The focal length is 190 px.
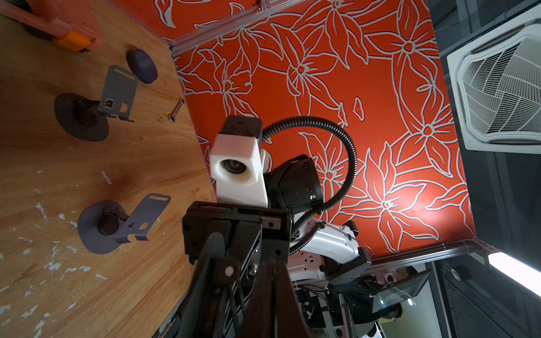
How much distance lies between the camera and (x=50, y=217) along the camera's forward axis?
26.8cm

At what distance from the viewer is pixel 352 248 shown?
0.401 meters

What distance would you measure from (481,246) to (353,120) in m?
0.621

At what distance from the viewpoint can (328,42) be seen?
715 mm

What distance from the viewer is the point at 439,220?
0.732 meters

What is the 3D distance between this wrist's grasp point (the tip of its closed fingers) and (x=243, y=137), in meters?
0.086

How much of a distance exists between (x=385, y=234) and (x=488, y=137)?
1876 millimetres

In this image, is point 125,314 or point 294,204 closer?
point 294,204

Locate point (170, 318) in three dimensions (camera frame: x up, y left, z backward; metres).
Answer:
(-0.314, 0.224, -0.410)

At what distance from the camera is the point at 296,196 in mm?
258

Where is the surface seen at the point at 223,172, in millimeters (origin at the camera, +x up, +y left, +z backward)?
(-6, 37, -142)

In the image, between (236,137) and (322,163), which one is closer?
(236,137)

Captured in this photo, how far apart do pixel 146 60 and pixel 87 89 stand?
202 mm

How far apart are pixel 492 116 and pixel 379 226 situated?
72.31 inches

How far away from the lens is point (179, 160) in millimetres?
588

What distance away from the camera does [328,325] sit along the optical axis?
80.3 centimetres

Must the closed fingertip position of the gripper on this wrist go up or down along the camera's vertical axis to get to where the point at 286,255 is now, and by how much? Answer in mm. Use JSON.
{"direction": "down", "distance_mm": 37}

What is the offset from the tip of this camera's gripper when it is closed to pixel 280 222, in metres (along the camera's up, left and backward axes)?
(-0.003, -0.007, -0.089)

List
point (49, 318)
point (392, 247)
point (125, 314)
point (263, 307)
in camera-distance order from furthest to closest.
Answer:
point (392, 247) > point (125, 314) > point (49, 318) > point (263, 307)

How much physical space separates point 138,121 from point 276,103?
1.552ft

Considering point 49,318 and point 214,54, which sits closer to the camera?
point 49,318

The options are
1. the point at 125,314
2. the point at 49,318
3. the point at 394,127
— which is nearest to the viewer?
the point at 49,318

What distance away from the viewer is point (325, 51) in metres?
0.719

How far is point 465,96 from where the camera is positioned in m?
1.869

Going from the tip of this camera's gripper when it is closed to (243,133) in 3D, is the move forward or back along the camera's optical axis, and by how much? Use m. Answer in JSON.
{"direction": "forward", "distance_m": 0.050}

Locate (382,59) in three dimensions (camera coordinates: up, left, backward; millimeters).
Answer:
(359, -401, -697)

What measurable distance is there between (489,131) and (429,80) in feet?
5.690
